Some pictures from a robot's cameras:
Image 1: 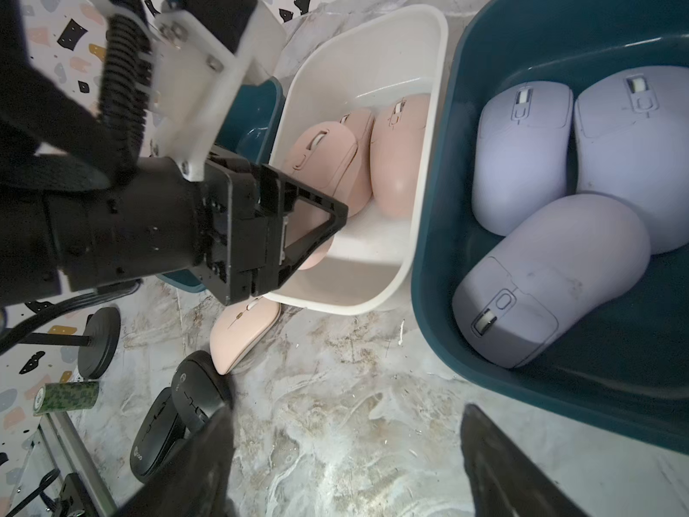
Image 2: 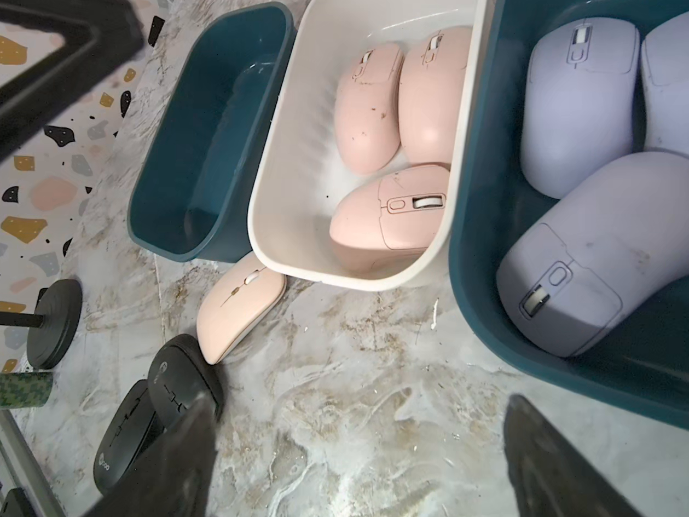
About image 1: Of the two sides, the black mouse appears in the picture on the left.
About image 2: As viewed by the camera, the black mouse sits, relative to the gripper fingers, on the left.
